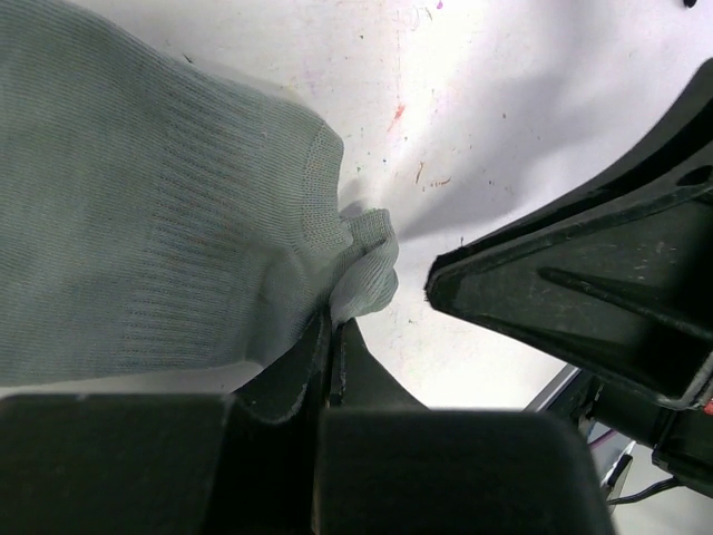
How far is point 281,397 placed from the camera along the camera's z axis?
7.8 centimetres

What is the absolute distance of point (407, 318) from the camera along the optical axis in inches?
8.04

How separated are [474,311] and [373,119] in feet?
0.247

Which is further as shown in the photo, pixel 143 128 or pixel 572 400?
pixel 572 400

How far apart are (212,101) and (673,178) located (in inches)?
4.94

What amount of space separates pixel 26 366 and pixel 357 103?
4.76 inches

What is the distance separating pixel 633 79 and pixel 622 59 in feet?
0.098

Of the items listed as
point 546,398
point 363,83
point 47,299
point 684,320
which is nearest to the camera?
point 47,299

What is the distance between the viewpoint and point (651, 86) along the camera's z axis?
0.323 metres

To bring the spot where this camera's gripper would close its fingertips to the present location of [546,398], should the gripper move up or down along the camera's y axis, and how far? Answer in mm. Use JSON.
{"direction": "down", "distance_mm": 94}

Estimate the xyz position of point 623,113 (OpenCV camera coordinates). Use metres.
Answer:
(0.189, -0.110, 0.303)

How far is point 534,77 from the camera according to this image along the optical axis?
0.215 m

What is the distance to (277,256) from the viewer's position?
0.139m

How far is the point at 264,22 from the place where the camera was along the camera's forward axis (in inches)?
4.66

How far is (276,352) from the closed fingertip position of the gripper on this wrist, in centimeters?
2.4

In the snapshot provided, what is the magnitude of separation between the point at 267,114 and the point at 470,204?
12.1cm

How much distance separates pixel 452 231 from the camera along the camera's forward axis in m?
0.208

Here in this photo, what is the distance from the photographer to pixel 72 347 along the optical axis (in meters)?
0.109

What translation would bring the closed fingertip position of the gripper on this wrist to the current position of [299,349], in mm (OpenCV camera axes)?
(-8, 2, -42)

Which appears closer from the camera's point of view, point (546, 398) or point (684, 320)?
point (684, 320)

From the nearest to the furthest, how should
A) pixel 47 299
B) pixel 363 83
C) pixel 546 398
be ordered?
pixel 47 299 < pixel 363 83 < pixel 546 398

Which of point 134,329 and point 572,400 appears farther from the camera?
point 572,400

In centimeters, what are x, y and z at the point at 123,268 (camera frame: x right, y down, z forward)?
(-6.0, -0.1, 11.2)

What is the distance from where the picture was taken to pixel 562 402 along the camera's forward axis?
1.265 ft

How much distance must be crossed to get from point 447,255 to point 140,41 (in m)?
0.109

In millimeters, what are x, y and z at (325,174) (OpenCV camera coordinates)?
(-9, -30, 137)

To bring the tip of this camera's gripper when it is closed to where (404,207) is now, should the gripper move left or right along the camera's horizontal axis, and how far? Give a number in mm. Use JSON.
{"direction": "right", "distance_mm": 27}
